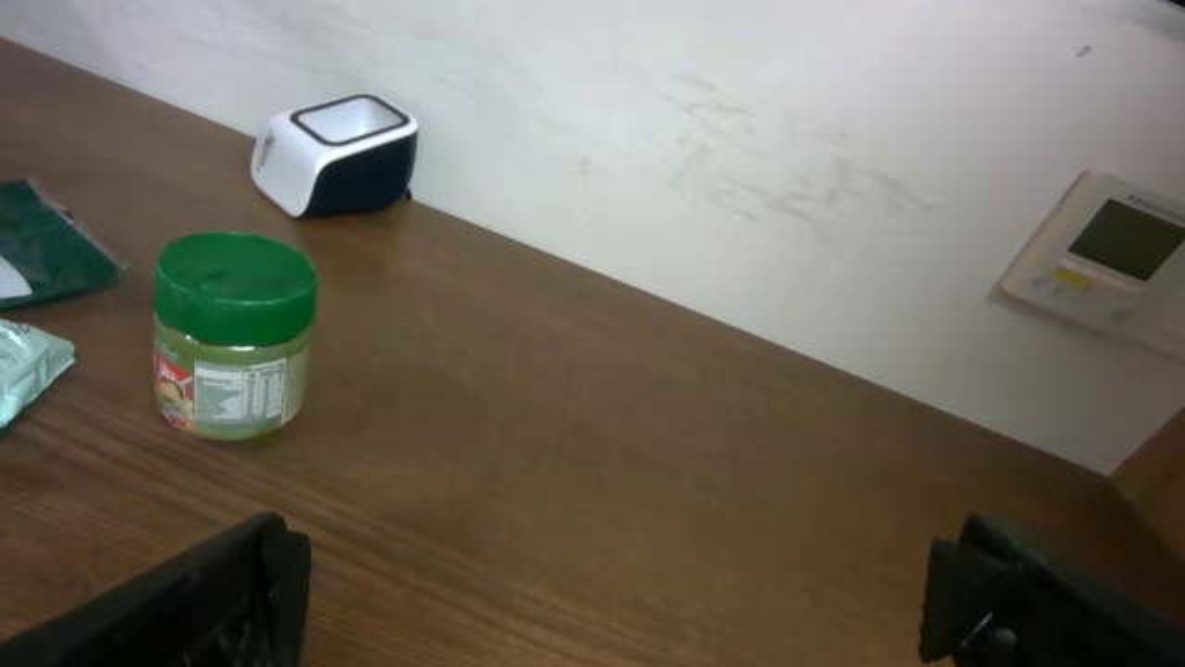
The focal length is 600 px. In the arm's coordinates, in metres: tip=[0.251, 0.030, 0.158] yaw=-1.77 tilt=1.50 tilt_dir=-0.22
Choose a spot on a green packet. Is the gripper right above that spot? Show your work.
Green packet: at (60, 265)
Where the gripper would land: below the image
Offset right in the image ≈ -0.275 m
Offset up in the image ≈ 0.254 m
Image right, in the arm's axes = (cos(yaw), sin(yaw)) = (cos(-1.77), sin(-1.77)) = (-0.198, -0.980)
Image up, in the arm's axes = (-sin(yaw), cos(yaw)) = (0.980, -0.198)
Move = offset right · image right + offset up · image up = -0.275 · (-0.198, -0.980) + 0.254 · (0.980, -0.198) = (0.303, 0.219) m
Target = tip + move = (0.251, 0.030) + (0.303, 0.219) = (0.554, 0.249) m
Distance to move = √(0.303² + 0.219²) = 0.374 m
Lined up (within 0.02 m)? 0.374 ≥ 0.02, so no
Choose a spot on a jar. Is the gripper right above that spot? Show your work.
Jar: at (236, 280)
Where the gripper would land: below the image
Offset right in the image ≈ -0.140 m
Offset up in the image ≈ 0.177 m
Image right, in the arm's axes = (cos(yaw), sin(yaw)) = (cos(-1.77), sin(-1.77)) = (-0.198, -0.980)
Image up, in the arm's axes = (-sin(yaw), cos(yaw)) = (0.980, -0.198)
Move = offset right · image right + offset up · image up = -0.140 · (-0.198, -0.980) + 0.177 · (0.980, -0.198) = (0.201, 0.102) m
Target = tip + move = (0.251, 0.030) + (0.201, 0.102) = (0.452, 0.132) m
Distance to move = √(0.201² + 0.102²) = 0.225 m
Lined up (within 0.02 m)? 0.225 ≥ 0.02, so no
